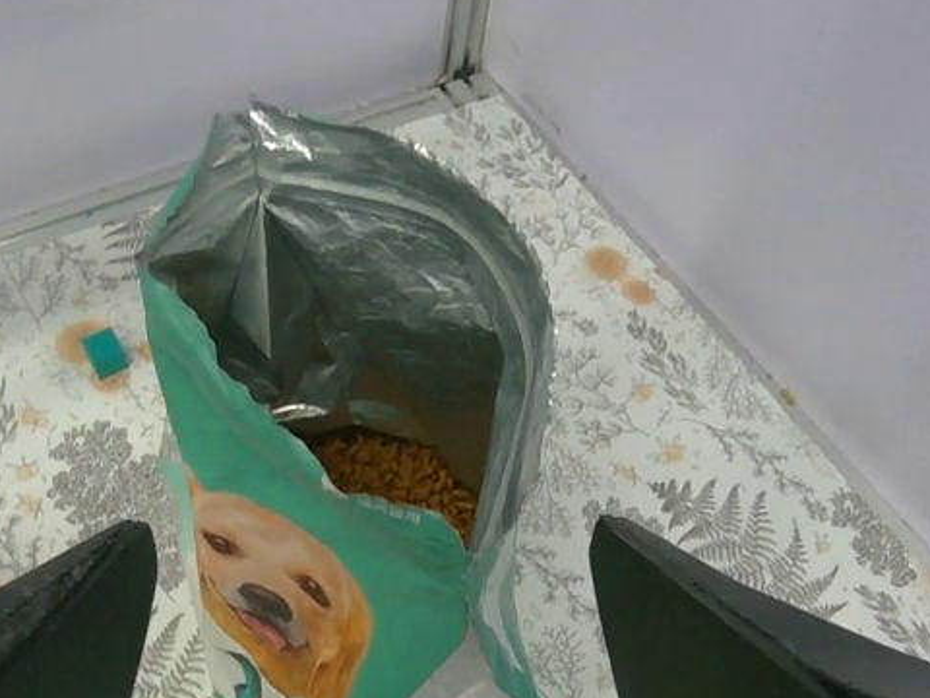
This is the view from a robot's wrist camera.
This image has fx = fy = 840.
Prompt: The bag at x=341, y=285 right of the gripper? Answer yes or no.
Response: No

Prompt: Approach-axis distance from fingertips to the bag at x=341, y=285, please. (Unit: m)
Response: 0.150 m or so.

